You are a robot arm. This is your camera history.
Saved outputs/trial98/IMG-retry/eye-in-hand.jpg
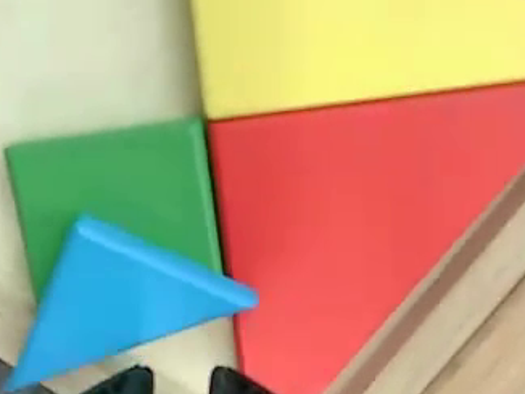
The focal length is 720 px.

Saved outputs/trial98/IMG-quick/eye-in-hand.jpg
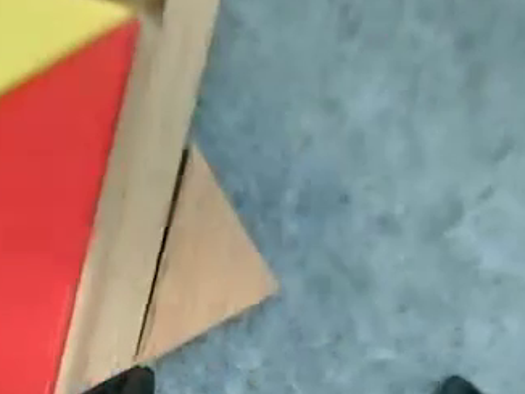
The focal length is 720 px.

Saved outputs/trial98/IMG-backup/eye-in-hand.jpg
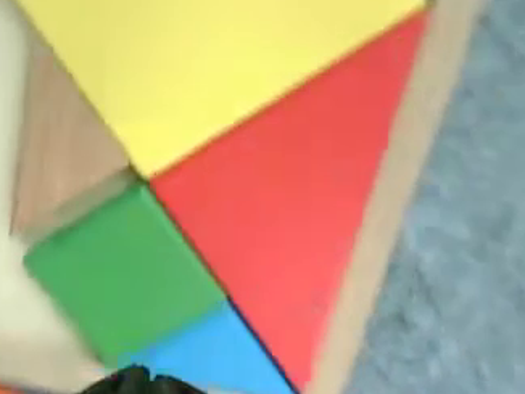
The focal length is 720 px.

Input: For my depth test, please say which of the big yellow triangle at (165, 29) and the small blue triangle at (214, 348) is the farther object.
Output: small blue triangle
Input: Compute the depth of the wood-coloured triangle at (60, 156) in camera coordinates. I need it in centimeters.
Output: 15.8
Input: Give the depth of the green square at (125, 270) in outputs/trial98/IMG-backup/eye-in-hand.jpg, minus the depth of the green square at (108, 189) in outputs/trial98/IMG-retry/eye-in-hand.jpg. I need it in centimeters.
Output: 3.8
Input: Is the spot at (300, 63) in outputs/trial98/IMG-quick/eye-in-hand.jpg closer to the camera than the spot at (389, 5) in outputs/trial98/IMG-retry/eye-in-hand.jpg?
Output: No.
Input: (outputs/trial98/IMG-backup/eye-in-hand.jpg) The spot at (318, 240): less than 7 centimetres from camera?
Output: No.
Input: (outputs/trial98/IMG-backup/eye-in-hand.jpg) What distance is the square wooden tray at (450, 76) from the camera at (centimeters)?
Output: 15.6
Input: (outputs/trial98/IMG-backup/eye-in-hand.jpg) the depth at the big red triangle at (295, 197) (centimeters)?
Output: 16.2
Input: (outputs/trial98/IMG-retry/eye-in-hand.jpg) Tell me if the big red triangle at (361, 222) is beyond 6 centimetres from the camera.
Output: Yes.
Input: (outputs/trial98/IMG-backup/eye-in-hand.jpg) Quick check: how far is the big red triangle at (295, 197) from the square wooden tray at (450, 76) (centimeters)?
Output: 4.0
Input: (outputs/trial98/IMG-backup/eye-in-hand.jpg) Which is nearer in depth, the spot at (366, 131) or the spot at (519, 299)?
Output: spot at (366, 131)
